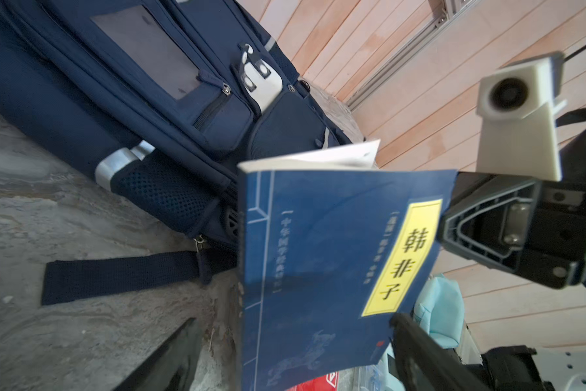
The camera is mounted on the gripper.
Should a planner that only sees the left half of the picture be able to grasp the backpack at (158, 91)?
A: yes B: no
A: yes
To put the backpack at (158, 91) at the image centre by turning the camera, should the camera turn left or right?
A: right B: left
B: left
